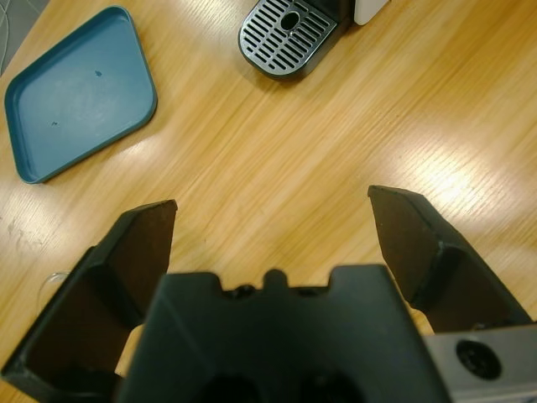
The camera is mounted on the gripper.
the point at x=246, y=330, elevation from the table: 8 inches
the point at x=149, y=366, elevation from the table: 9 inches
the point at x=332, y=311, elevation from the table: 8 inches
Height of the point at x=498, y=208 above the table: 0 inches
